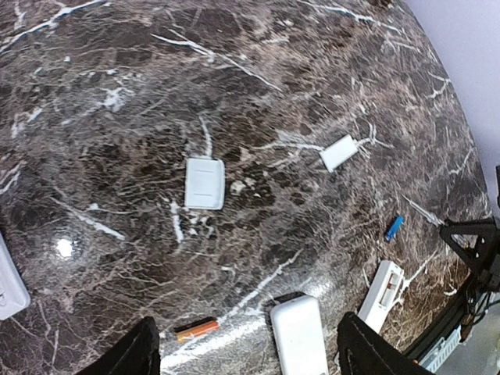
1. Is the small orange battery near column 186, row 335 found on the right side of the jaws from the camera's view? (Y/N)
N
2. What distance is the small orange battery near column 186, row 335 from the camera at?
22.5 cm
